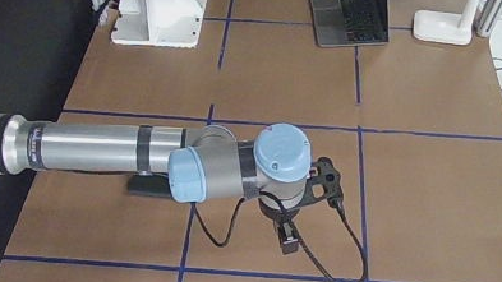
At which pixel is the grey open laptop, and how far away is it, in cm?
(357, 12), 149.9 cm
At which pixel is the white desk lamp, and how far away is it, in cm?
(433, 27), 143.8 cm
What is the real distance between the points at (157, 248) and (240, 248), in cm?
18.5
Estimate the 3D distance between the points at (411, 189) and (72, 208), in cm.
81.2
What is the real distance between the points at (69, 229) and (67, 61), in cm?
63.2
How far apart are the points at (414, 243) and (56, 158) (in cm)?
75.9
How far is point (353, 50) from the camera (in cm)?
140.7
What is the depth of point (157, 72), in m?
1.355
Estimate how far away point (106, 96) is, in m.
1.306
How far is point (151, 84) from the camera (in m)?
1.332
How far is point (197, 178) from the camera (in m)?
0.625
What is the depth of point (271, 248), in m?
1.054
